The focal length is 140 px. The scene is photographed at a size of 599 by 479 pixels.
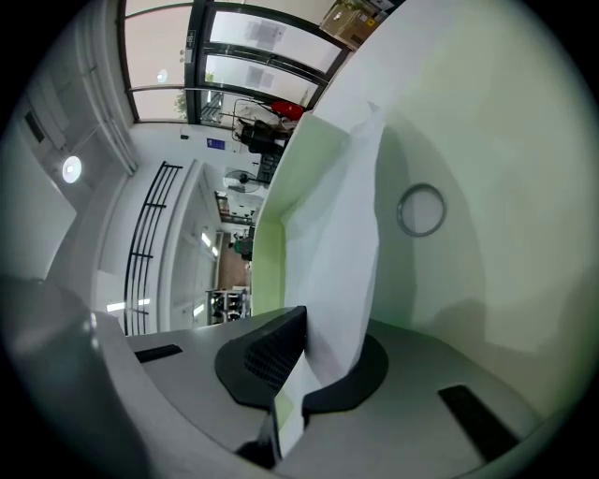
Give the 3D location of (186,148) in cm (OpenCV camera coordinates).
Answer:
(-297.8, -226.1, 252.2)

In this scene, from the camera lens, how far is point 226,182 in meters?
3.510

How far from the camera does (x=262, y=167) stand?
3.302 metres

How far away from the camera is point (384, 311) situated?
0.097m

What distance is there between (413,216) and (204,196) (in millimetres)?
5806

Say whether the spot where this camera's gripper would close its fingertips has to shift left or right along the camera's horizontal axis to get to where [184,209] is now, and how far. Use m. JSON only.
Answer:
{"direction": "left", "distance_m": 2.809}

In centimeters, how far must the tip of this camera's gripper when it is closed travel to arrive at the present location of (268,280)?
12.5

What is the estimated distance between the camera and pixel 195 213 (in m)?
3.705

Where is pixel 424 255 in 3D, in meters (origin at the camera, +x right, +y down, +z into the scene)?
(0.066, 0.009, 0.066)

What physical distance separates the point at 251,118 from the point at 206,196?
3.594m

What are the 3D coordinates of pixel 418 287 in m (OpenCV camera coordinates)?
(0.063, 0.027, 0.066)

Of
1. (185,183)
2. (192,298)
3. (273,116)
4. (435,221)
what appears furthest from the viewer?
(192,298)

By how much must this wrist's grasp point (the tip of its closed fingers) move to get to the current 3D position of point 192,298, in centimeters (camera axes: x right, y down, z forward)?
(-359.7, 182.8, 344.8)

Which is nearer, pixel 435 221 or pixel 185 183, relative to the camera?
pixel 435 221

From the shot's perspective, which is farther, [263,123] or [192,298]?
[192,298]

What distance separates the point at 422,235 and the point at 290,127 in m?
3.028

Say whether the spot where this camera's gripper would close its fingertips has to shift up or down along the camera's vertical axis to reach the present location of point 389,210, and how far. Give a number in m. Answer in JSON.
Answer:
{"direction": "up", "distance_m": 0.073}

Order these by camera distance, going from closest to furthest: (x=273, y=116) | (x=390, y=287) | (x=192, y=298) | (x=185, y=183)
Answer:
(x=390, y=287), (x=273, y=116), (x=185, y=183), (x=192, y=298)

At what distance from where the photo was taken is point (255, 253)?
0.716 feet

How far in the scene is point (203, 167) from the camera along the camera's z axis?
3.246 m

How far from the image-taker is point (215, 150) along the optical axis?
9.121 feet

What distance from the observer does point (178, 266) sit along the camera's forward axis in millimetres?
2776

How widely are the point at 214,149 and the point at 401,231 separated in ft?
13.607

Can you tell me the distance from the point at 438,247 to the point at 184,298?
489.8 centimetres

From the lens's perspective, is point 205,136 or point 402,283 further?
point 205,136

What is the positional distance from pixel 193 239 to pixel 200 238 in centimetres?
52.3

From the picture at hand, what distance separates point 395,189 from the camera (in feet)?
0.275
